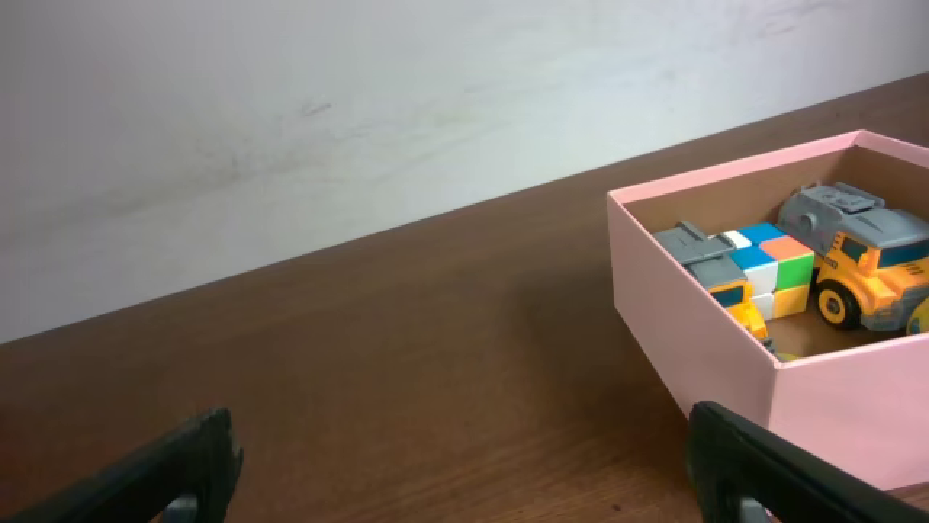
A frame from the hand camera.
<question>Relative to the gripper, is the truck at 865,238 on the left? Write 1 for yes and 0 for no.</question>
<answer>0</answer>
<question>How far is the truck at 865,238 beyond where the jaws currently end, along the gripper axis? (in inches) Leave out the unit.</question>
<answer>7.6</answer>
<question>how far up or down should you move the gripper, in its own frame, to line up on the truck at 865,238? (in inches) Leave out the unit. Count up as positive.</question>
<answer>-1.6</answer>
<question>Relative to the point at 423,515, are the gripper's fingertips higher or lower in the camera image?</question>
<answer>higher</answer>
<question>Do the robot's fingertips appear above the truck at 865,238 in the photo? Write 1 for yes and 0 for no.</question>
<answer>0</answer>
